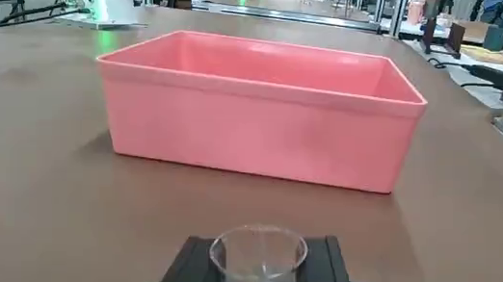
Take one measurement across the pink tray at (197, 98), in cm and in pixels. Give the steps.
True span ≈ 29.9 cm
Edge pixels: (103, 83), (413, 129)
Apparent span = √((413 − 103)² + (129 − 83)²) = 313 px
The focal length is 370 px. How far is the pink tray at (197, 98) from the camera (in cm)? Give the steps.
Distance = focal length × true span / apparent span = 370 × 29.9 / 313 = 35.3 cm
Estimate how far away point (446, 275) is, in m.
0.282
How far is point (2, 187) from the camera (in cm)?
32.0
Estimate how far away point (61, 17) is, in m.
1.055
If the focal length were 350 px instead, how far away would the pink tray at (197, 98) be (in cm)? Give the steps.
Distance = focal length × true span / apparent span = 350 × 29.9 / 313 = 33.4 cm
